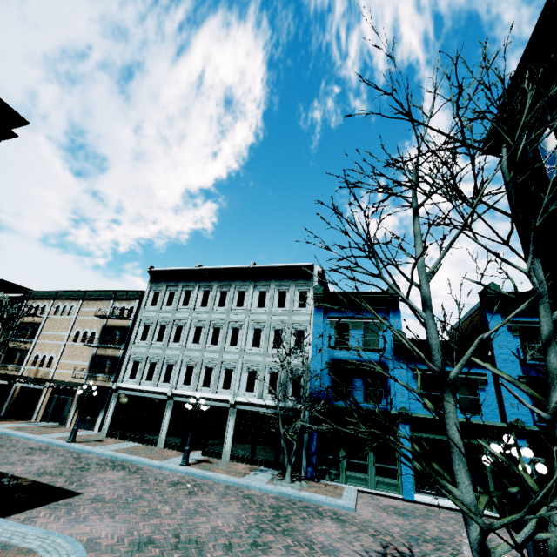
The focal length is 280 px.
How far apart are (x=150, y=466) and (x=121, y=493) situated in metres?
4.26

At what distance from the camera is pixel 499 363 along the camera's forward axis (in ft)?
49.9

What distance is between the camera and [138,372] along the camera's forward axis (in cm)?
2200

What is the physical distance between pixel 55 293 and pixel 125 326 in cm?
1097

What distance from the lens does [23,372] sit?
26484 mm

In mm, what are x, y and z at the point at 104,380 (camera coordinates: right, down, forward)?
(-14029, 8222, 22391)

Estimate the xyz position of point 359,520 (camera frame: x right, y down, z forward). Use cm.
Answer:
(319, 960, 1103)

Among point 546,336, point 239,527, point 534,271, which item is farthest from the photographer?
point 239,527

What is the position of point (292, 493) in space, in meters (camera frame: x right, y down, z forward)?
(0.67, 9.95, 12.92)

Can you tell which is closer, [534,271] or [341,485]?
[534,271]

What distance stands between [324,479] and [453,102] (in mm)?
17657

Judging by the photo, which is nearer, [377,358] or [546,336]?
[546,336]

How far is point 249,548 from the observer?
8.16 m

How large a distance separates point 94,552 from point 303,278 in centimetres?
1703

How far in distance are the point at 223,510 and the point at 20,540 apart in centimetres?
604

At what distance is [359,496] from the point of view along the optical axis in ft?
46.0

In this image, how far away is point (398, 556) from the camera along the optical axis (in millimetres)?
8664

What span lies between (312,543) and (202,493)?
554 centimetres

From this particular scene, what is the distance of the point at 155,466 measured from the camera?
48.8ft

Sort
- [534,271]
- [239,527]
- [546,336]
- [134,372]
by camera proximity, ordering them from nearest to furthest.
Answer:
[546,336], [534,271], [239,527], [134,372]

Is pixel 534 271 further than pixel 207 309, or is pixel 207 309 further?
pixel 207 309

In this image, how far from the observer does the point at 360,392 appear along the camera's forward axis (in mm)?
16750

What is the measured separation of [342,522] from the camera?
10.7 metres
